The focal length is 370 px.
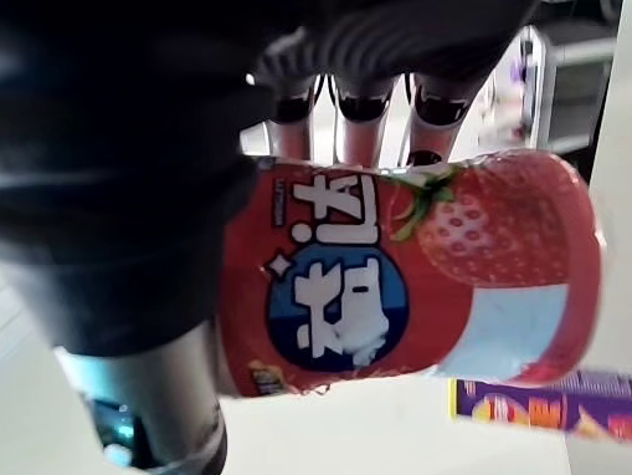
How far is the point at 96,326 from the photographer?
0.192ft

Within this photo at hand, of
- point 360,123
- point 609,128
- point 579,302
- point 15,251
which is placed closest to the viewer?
point 15,251

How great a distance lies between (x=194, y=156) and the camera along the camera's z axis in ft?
0.17

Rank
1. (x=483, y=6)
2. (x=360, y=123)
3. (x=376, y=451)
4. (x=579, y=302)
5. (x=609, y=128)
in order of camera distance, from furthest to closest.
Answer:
(x=376, y=451) > (x=609, y=128) > (x=360, y=123) > (x=579, y=302) > (x=483, y=6)

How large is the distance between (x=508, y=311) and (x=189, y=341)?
73 mm

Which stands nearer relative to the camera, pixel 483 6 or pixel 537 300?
pixel 483 6

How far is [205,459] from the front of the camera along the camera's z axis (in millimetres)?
78

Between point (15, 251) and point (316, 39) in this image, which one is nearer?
point (15, 251)

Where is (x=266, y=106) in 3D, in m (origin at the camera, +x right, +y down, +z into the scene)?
(-0.008, -0.022, 0.064)

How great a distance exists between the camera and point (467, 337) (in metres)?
0.09

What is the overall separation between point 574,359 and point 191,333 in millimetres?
90

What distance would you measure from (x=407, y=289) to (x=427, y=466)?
79.1 cm

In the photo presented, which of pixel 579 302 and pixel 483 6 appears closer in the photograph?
pixel 483 6

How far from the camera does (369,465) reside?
0.74 m

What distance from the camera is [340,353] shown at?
85 mm

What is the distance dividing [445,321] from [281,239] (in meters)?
0.04

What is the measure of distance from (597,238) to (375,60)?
2.58 inches

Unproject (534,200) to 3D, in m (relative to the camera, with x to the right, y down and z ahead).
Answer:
(0.053, -0.009, 0.095)

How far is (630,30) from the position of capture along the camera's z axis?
47.5 cm

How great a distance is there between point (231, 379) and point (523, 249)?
7.6cm

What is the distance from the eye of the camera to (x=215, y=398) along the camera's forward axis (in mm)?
79

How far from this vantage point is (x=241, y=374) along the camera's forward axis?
0.09 m

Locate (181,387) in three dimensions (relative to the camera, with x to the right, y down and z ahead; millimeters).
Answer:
(-26, 29, 68)
